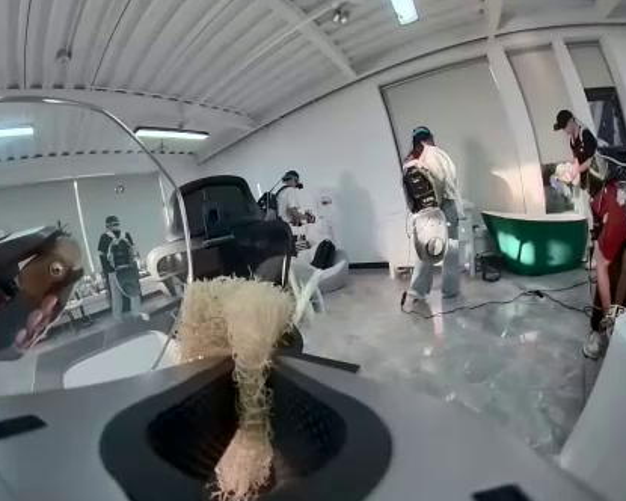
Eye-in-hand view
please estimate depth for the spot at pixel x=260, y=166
3.876 m
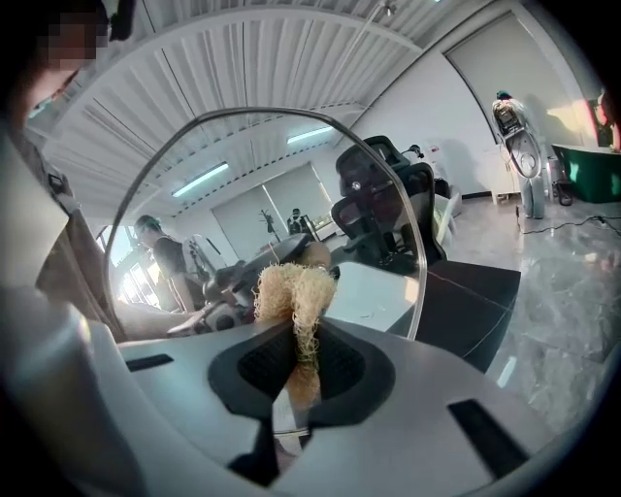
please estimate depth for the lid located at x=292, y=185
4.195 m
